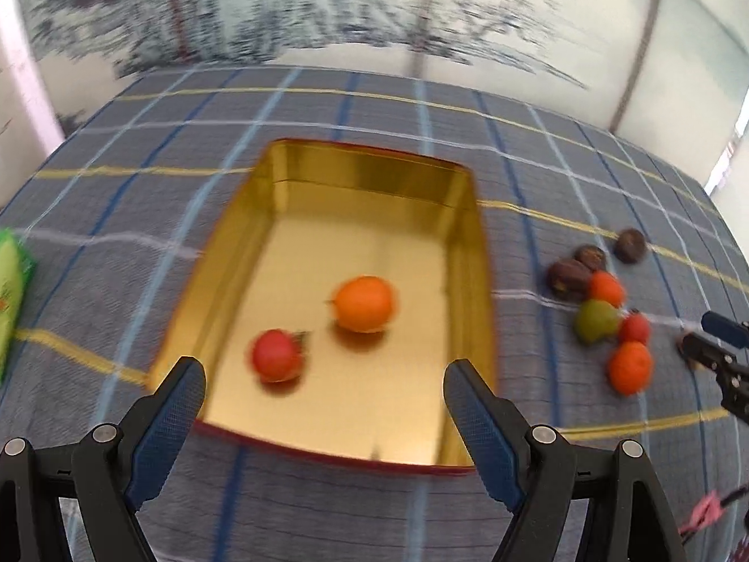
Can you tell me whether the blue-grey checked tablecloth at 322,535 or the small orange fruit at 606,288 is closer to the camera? the blue-grey checked tablecloth
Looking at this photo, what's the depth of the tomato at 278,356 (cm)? ~18.7 centimetres
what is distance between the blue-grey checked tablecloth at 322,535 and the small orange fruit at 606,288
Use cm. ~27.2 centimetres
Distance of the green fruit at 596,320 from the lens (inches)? ~7.7 inches
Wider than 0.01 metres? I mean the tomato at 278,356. yes
